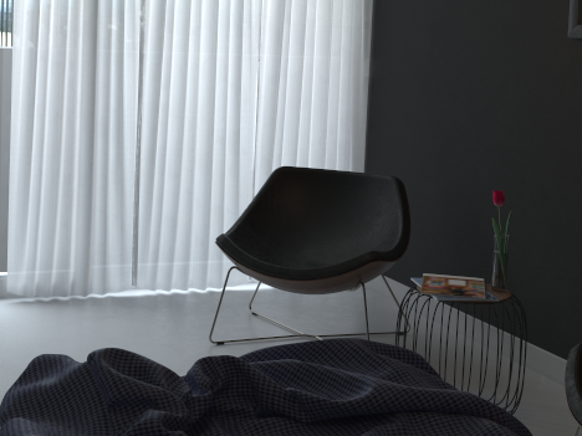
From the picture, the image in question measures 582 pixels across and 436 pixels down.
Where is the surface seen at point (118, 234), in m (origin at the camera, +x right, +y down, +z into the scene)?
(-0.83, 0.08, 5.26)

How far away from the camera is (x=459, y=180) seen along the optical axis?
16.3ft

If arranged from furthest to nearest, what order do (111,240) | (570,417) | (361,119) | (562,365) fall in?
(361,119)
(111,240)
(562,365)
(570,417)

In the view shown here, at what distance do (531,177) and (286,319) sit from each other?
4.32 feet

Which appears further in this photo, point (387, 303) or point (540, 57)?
point (387, 303)

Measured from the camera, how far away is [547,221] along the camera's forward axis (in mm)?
4405

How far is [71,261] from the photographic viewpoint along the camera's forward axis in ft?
17.2

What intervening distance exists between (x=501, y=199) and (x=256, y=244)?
4.34 feet

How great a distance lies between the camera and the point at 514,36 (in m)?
4.55

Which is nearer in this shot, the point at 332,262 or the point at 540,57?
the point at 540,57

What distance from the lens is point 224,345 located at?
4622mm

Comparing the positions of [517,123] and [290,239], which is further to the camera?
[290,239]

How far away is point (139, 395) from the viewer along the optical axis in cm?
211

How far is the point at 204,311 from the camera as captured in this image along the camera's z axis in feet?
16.9

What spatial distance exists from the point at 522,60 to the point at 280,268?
1308 millimetres

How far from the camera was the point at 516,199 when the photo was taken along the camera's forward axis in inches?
180

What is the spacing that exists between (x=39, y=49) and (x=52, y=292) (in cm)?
116

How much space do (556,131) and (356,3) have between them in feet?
5.21

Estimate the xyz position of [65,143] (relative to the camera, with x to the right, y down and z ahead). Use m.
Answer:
(-1.06, -0.35, 5.12)

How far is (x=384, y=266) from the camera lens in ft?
14.6

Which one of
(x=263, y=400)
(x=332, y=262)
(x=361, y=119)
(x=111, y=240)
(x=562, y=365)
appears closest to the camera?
(x=263, y=400)

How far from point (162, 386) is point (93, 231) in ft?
10.5

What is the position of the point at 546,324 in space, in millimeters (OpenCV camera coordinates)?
(1005, 416, 4443)
